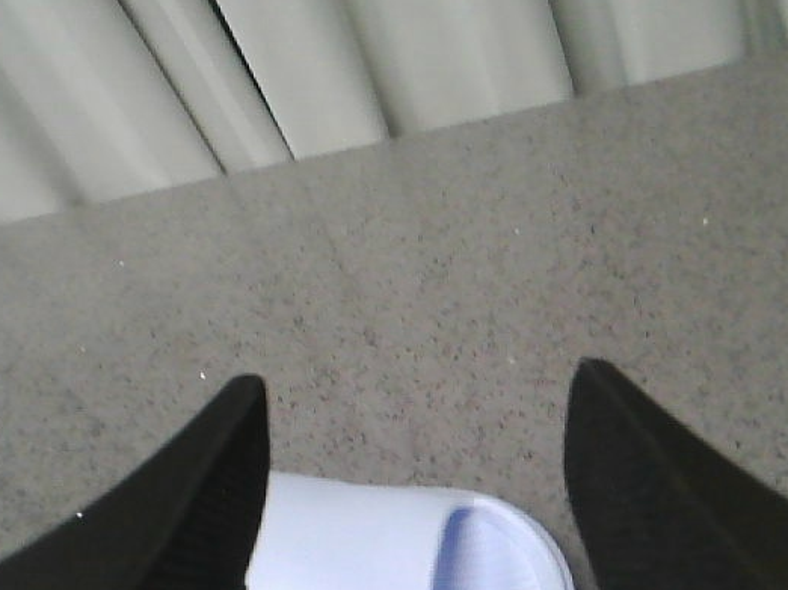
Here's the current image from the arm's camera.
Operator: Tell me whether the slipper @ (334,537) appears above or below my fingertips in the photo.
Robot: below
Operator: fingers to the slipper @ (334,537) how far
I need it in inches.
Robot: 7.9
